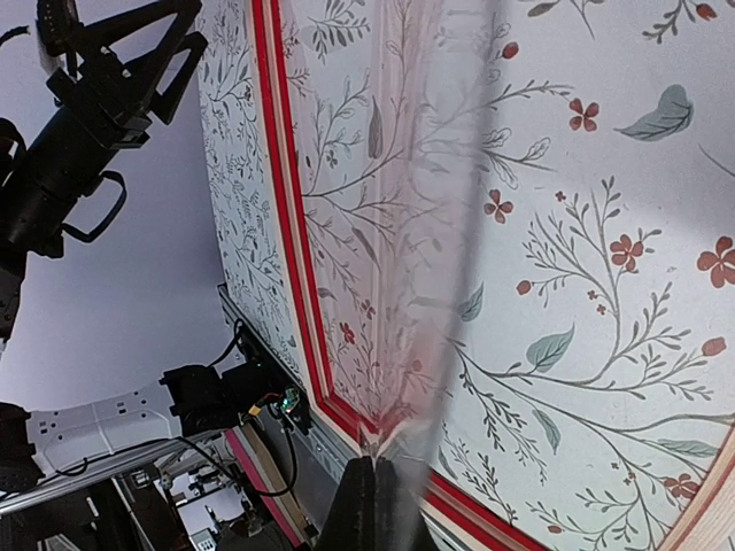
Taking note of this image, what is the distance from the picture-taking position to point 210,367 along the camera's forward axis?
1.595 ft

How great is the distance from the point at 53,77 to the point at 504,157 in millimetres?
253

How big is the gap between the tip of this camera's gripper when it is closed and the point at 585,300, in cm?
10.1

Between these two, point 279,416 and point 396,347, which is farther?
point 279,416

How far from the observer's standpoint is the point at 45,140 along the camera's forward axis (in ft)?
0.61

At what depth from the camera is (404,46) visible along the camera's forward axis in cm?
16.7

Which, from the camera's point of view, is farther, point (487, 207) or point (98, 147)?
point (98, 147)

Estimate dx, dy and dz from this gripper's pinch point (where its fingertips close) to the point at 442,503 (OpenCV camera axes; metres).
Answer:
(0.049, 0.107, 0.142)

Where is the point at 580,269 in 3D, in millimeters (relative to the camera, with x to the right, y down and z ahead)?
(80, -2, 134)

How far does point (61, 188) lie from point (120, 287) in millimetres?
403

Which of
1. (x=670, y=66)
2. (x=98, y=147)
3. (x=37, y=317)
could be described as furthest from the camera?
(x=37, y=317)

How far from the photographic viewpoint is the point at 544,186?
13.6 cm

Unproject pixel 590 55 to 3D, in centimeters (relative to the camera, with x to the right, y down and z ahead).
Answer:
(7.4, -7.3, 10.2)

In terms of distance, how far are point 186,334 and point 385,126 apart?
59.5 centimetres

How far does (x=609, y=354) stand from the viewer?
0.429ft

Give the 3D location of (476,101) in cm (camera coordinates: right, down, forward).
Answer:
(4.4, -7.1, 14.8)

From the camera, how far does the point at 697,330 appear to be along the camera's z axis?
0.324 feet

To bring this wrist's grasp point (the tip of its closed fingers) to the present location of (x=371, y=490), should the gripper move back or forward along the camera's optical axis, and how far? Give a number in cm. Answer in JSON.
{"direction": "back", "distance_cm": 1.7}

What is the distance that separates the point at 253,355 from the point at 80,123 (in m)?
0.41

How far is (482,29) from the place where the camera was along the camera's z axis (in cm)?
13.1

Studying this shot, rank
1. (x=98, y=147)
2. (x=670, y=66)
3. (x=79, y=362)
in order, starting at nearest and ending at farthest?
(x=670, y=66), (x=98, y=147), (x=79, y=362)

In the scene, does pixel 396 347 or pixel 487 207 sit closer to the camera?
pixel 487 207

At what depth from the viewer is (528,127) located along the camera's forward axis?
133 millimetres

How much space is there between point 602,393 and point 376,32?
0.20 meters

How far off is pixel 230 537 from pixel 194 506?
0.59m

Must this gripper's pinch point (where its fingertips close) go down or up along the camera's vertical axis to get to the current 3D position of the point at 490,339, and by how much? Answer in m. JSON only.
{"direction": "up", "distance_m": 0.020}

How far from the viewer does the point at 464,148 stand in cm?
16.1
